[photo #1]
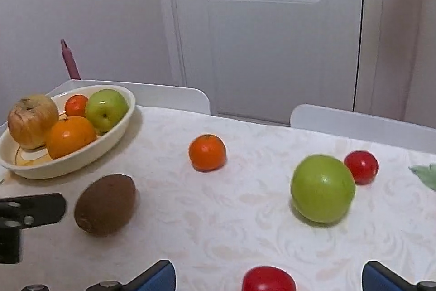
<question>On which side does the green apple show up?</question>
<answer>right</answer>
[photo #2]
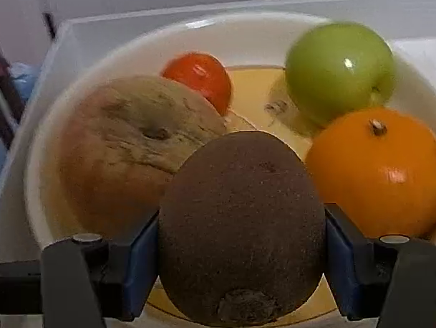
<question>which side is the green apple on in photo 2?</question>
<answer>right</answer>
